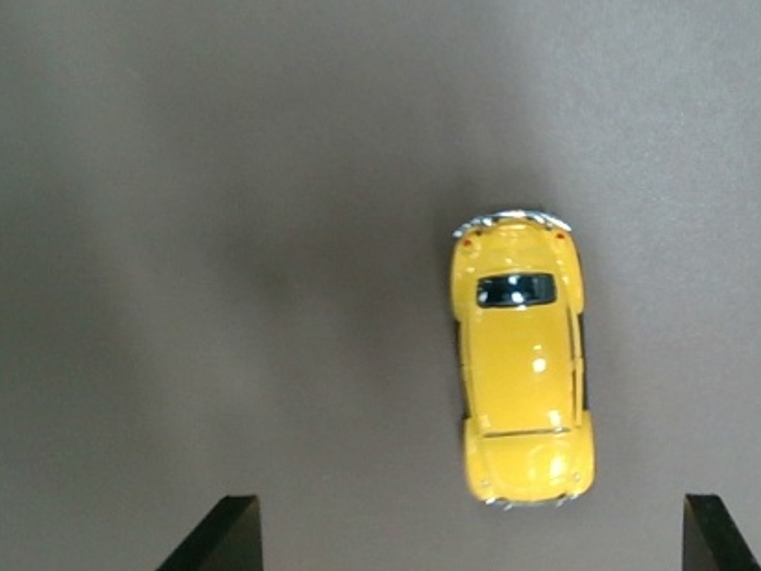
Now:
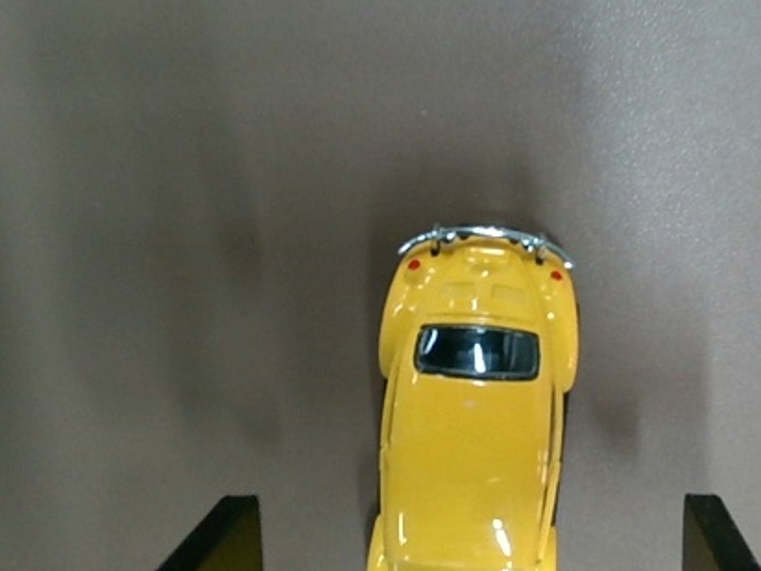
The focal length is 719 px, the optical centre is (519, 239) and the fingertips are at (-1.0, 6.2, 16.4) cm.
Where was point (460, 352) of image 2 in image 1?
[505, 293]
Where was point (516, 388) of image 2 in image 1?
[543, 310]
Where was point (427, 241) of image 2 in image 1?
[472, 227]
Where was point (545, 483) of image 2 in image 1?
[573, 372]
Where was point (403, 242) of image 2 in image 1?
[455, 229]
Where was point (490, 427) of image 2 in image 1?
[533, 333]
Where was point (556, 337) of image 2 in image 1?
[566, 276]
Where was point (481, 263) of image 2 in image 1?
[510, 235]
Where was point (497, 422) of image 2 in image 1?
[535, 335]
